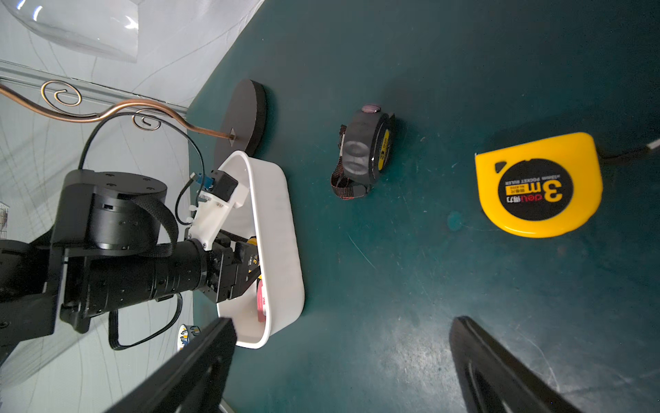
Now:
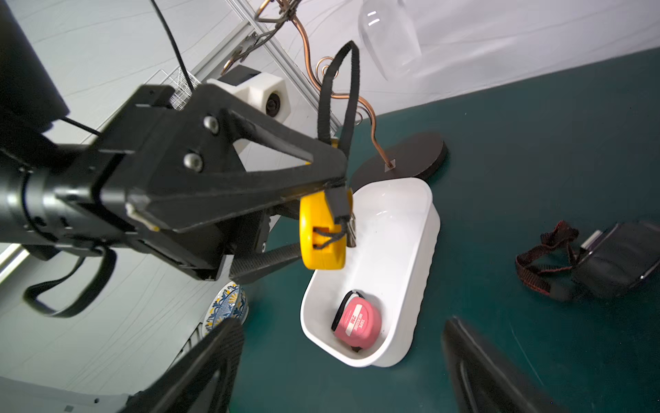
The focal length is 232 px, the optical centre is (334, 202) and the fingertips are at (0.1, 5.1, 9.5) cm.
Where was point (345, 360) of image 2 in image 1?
[253, 346]
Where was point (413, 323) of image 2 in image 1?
[298, 274]
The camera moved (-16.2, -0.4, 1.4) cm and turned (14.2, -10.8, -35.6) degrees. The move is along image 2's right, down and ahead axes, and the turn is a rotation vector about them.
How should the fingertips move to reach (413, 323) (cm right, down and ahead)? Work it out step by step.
Same point in image 1: (298, 274)
Lens distortion: small
Corrected for the turn = (298, 274) rotated by (-14.2, 10.8, 35.6) degrees = (282, 311)
Shift in x = 282 - 413 = -131 px
Pixels from centre = 282 - 334 = -52 px
Depth = (focal length * move right - pixels from centre * move ahead) / shift = (232 * (-16.2) - (-52) * 1.4) / (-131) = (-3758.4 - (-72.8)) / (-131) = -3685.6 / (-131) = 28.1 cm
Right of the camera: about 9.5 cm
Down from the camera: about 13.7 cm
Offset = (right, down, depth) - fingertips = (9.5, 13.7, 28.1) - (0.1, 5.1, 9.5) = (9.4, 8.6, 18.6) cm
Is that point where the fingertips would close? no
